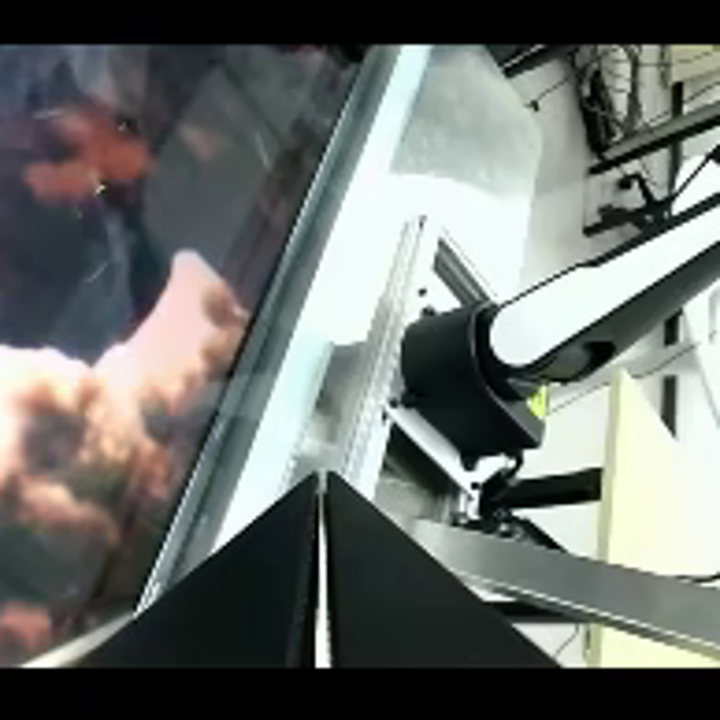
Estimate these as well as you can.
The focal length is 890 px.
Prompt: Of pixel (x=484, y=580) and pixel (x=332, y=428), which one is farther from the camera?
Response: Pixel (x=332, y=428)

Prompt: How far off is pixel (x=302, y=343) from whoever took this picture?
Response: Roughly 0.689 m

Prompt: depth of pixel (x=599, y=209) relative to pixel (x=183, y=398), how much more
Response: Roughly 2.510 m

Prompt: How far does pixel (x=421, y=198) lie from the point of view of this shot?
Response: Roughly 0.895 m

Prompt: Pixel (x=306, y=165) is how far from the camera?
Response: Roughly 0.761 m

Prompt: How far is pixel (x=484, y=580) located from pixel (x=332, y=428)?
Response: Roughly 0.193 m

